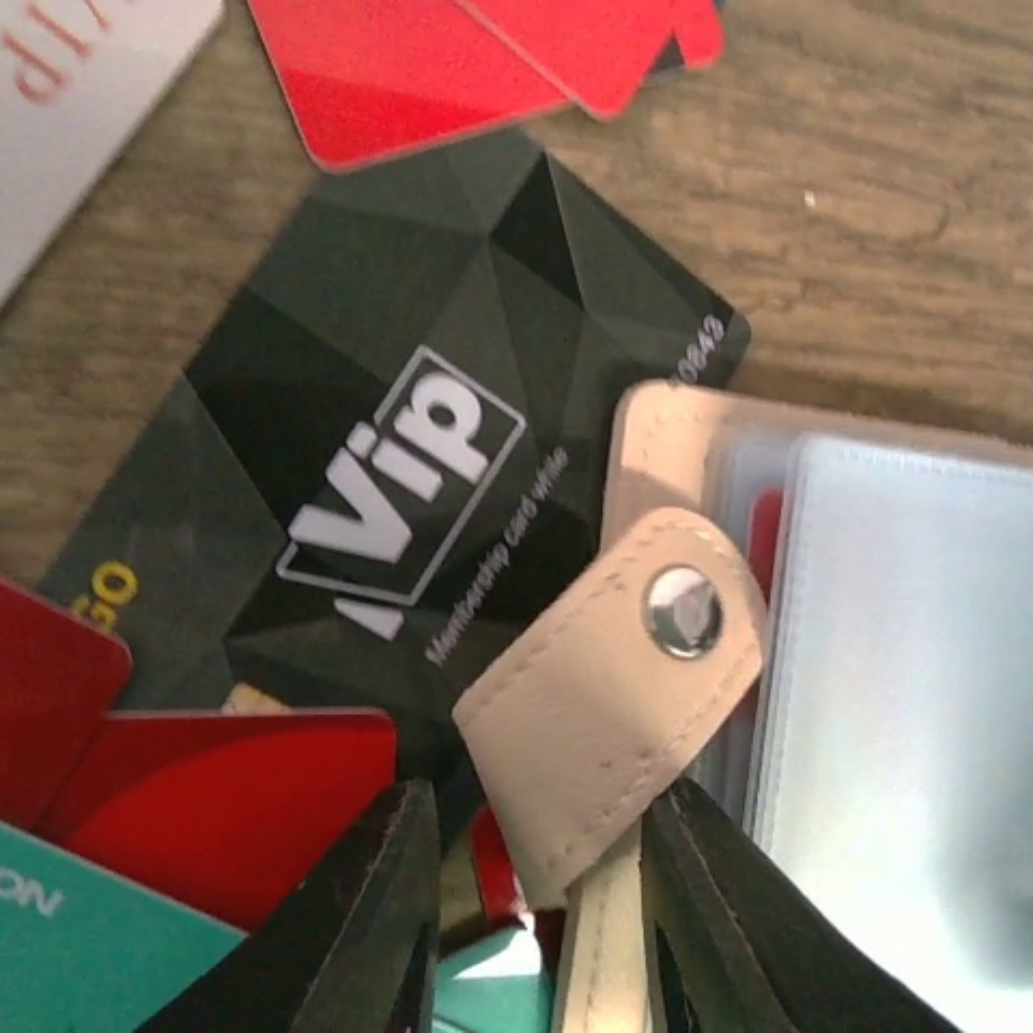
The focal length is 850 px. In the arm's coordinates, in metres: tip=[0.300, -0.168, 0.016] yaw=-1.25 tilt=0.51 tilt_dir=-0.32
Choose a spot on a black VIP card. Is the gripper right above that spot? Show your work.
Black VIP card: pixel (358, 496)
Spot straight below the gripper: (541, 831)
Offset right in the image ≈ -0.019 m
Offset up in the image ≈ 0.038 m
Image right, in the arm's axes = (cos(yaw), sin(yaw)) = (cos(-1.25), sin(-1.25)) = (0.315, -0.949)
Image up, in the arm's axes = (-sin(yaw), cos(yaw)) = (0.949, 0.315)
Move = offset right · image right + offset up · image up = -0.019 · (0.315, -0.949) + 0.038 · (0.949, 0.315) = (0.030, 0.030) m
Goal = tip + move = (0.300, -0.168) + (0.030, 0.030) = (0.330, -0.138) m
Distance to move = √(0.030² + 0.030²) = 0.042 m
Lined up (within 0.02 m)? 0.042 ≥ 0.02, so no
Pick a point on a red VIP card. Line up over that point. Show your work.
Red VIP card: pixel (597, 59)
Spot straight below the gripper: (541, 831)
Offset right in the image ≈ 0.009 m
Offset up in the image ≈ 0.090 m
Image right, in the arm's axes = (cos(yaw), sin(yaw)) = (cos(-1.25), sin(-1.25)) = (0.315, -0.949)
Image up, in the arm's axes = (-sin(yaw), cos(yaw)) = (0.949, 0.315)
Move = offset right · image right + offset up · image up = 0.009 · (0.315, -0.949) + 0.090 · (0.949, 0.315) = (0.088, 0.020) m
Goal = tip + move = (0.300, -0.168) + (0.088, 0.020) = (0.388, -0.148) m
Distance to move = √(0.088² + 0.020²) = 0.090 m
Lined up before the move (within 0.02 m)? 0.090 ≥ 0.02, so no
